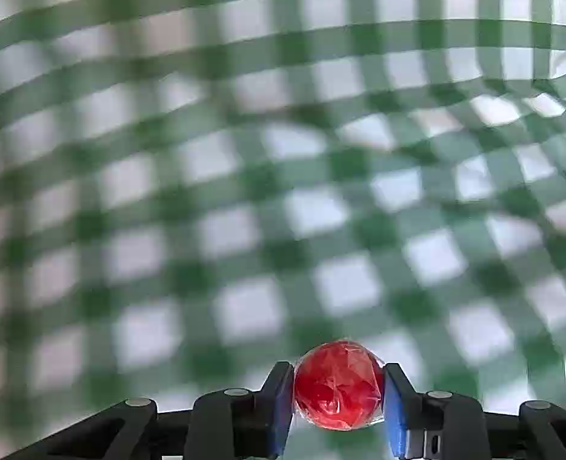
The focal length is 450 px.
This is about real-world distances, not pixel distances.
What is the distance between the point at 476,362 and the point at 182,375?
6.48 inches

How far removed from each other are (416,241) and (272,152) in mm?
113

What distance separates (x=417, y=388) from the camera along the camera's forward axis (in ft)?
0.736

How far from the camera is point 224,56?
0.312 m

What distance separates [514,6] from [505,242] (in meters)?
0.232

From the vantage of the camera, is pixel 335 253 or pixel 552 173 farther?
pixel 552 173

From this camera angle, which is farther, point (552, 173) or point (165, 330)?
point (552, 173)

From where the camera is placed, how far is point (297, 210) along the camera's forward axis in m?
0.300

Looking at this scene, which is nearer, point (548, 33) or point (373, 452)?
point (373, 452)

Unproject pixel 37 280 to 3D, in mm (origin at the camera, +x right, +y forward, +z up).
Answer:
(-166, 269, -31)

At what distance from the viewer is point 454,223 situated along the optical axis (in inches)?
11.37

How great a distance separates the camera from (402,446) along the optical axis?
0.098 meters

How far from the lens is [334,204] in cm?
30.1

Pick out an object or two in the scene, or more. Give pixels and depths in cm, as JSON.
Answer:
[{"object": "small round red fruit", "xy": [337, 394], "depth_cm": 12.9}, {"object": "green-and-white checked cloth", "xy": [291, 133], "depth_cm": 30.4}]

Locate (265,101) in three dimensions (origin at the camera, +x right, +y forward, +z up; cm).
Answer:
(-1.4, 32.2, 9.4)

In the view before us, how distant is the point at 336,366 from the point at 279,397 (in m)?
0.031

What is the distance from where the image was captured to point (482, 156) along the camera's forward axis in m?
0.315

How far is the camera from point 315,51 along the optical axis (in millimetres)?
330
